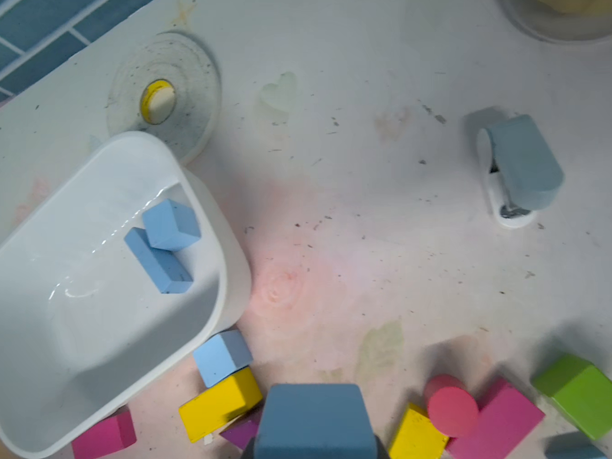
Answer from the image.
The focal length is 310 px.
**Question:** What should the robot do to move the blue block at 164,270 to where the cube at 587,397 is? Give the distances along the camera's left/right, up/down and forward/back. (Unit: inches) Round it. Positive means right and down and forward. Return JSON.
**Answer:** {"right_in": 11, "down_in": 3, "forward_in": -3}

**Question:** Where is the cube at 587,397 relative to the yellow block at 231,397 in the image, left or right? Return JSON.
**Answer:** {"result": "right"}

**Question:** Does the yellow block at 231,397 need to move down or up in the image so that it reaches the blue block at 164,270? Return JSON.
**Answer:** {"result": "up"}

